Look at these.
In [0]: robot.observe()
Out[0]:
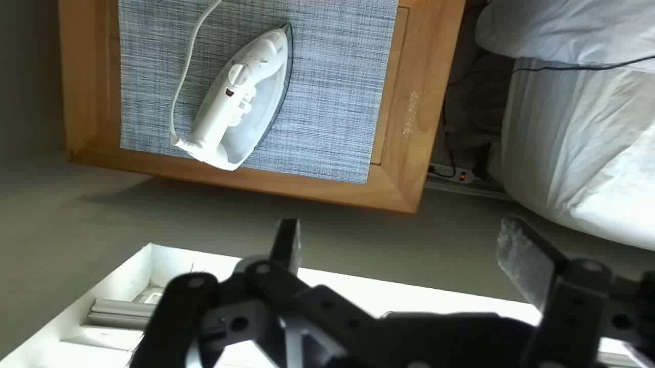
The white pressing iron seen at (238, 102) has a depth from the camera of 526mm.
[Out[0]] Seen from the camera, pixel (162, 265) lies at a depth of 578mm.
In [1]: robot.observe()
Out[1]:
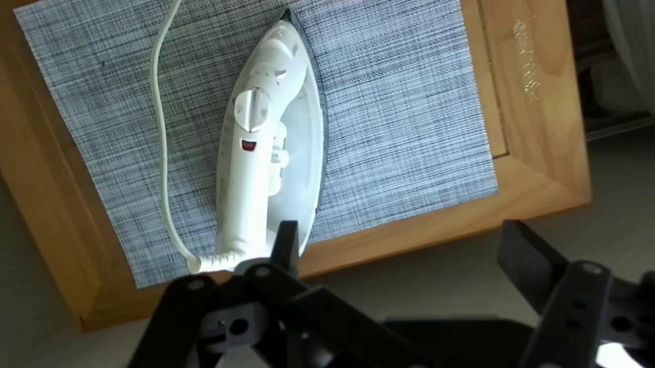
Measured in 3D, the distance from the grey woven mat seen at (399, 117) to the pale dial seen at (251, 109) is 180mm.
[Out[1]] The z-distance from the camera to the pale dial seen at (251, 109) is 286mm.
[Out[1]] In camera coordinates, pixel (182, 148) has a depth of 422mm.
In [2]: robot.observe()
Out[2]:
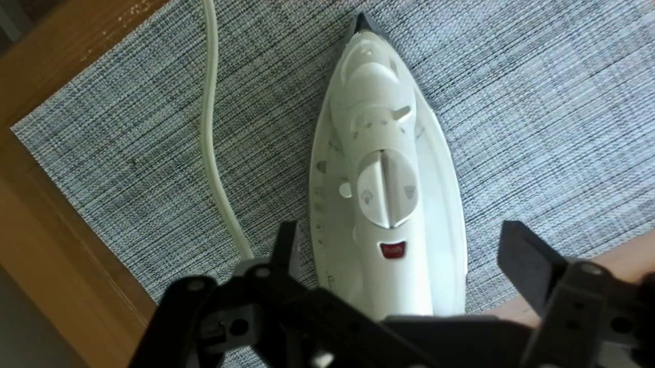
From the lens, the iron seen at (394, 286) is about 175mm away.
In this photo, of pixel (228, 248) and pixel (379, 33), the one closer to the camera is pixel (379, 33).
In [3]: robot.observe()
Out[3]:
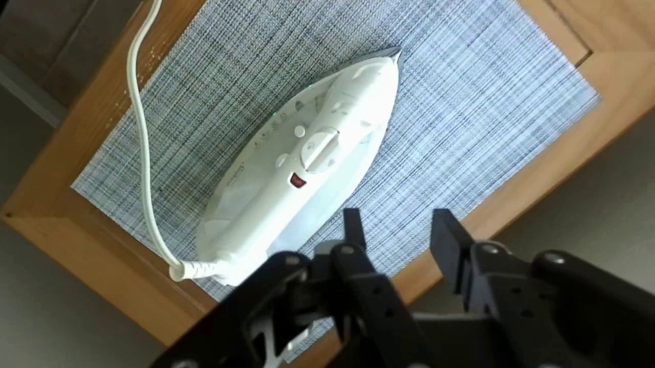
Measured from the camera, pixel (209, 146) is 390mm away.
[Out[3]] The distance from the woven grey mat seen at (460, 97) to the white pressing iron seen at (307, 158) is 185mm.
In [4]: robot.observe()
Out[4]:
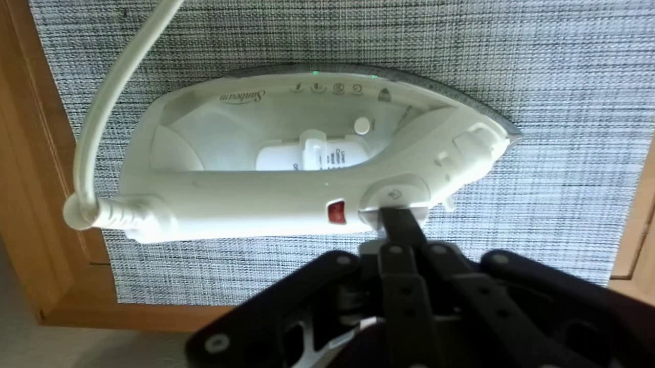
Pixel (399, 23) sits 251mm from the camera.
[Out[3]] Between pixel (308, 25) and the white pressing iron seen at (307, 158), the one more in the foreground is the white pressing iron seen at (307, 158).
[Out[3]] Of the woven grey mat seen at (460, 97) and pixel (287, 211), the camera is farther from the woven grey mat seen at (460, 97).
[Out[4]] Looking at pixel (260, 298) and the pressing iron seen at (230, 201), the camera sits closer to pixel (260, 298).
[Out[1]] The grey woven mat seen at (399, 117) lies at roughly 405mm from the camera.
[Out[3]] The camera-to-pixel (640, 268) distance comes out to 342mm.
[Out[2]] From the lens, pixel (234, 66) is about 273mm away.
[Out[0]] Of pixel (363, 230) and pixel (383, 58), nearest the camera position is pixel (383, 58).
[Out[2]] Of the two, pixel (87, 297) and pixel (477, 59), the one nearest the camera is pixel (477, 59).
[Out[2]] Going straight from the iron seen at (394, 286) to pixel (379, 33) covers 175mm.
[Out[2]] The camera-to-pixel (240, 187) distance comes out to 298mm.
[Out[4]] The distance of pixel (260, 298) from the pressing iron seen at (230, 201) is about 82mm.
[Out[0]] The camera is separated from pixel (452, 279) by 594mm.
